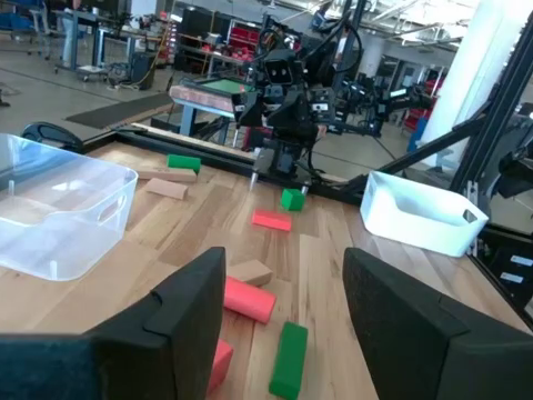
Are my jaws positioned on the right of the red block at <249, 300>? Yes or no?
Answer: yes
To bring the red block at <249, 300> over to the green bar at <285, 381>, does the robot need to move it down or up in the image?
Answer: down
Would the gripper fingertips undershoot the red block at <249, 300> given a forward move of 300 mm? Yes or no?
Answer: no
